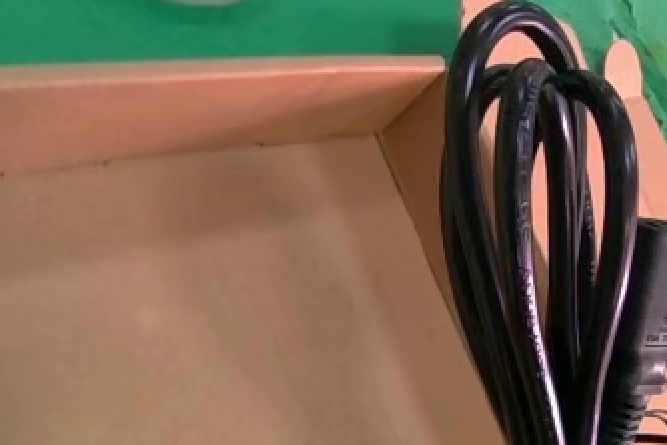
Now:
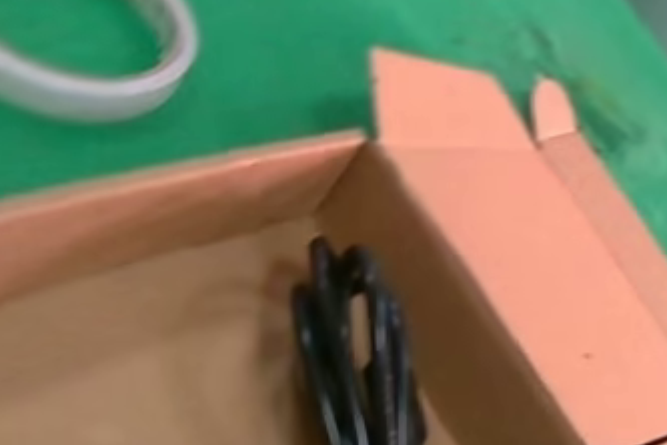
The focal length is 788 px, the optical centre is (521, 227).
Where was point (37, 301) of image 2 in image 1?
[106, 173]
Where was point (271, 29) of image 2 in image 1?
out of view
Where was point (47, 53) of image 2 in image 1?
out of view
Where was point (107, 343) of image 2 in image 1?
[167, 226]
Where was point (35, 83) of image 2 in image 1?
out of view
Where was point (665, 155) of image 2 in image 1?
out of view
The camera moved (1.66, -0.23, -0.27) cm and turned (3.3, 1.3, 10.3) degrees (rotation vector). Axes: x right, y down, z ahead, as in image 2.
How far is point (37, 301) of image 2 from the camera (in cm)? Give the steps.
Match in image 1: (106, 173)
Lens distortion: small
With the camera's turn undone = (106, 173) rotated by (-3.3, -1.3, -10.3) degrees = (84, 295)
Shift in x = 84 − 37 = 47 px
Pixels from centre = 84 − 521 = -437 px
Depth = (focal length × move right − pixels from centre × move ahead) ÷ shift = (788 × 1.66 − (-437) × (-0.27)) ÷ 47 = (1308.08 − 117.99) ÷ 47 = 1190.09 ÷ 47 = 25.3 cm
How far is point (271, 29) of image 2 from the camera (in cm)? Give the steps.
Match in image 1: out of view, so can't triangulate
Depth ≈ 38.7 cm
